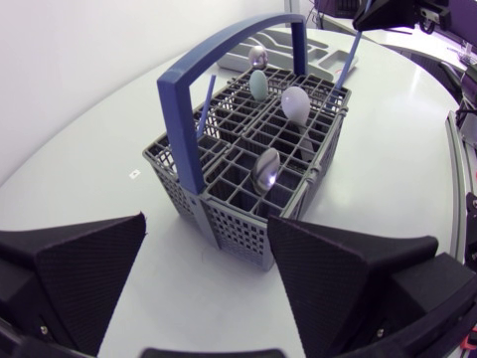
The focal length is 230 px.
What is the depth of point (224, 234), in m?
0.21
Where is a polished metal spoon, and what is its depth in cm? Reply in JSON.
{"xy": [267, 166], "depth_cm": 15.4}
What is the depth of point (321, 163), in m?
0.18
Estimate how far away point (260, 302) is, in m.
0.20
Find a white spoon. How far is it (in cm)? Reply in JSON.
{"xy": [294, 101], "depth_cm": 18.6}
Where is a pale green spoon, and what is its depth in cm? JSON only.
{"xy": [257, 84], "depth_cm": 22.8}
